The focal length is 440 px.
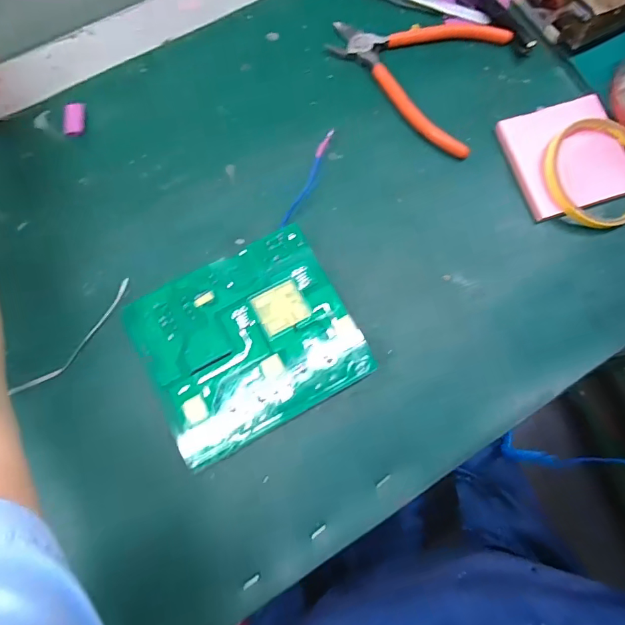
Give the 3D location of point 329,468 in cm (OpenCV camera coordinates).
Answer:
(1.1, 10.2, 29.7)

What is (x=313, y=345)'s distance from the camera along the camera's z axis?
29.2cm

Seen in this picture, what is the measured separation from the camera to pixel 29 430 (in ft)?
0.940

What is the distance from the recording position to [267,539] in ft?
0.936

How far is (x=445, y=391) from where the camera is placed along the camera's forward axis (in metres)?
0.309

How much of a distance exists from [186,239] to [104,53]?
0.175 meters

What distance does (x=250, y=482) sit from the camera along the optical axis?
0.292m

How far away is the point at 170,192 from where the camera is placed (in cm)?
32.5

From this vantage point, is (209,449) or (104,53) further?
(104,53)

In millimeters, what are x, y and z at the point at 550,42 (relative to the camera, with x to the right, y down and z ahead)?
(197, -224, 357)

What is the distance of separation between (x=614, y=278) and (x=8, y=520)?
0.386 meters

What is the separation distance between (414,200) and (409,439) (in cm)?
17.5

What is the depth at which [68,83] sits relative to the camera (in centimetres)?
33.8

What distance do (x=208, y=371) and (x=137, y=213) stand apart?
13.2 centimetres

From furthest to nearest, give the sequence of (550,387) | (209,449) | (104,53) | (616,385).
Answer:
(616,385), (104,53), (550,387), (209,449)

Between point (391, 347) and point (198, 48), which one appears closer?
point (391, 347)

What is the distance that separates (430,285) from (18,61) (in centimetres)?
36.7

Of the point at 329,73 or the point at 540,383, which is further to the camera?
the point at 329,73

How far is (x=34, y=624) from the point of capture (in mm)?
149

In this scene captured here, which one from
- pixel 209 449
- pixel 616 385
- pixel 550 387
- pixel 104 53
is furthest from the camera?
pixel 616 385

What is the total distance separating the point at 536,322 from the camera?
32.1cm

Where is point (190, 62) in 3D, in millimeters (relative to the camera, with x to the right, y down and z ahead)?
(-99, -203, 347)

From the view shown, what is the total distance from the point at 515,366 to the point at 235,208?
23.2 centimetres
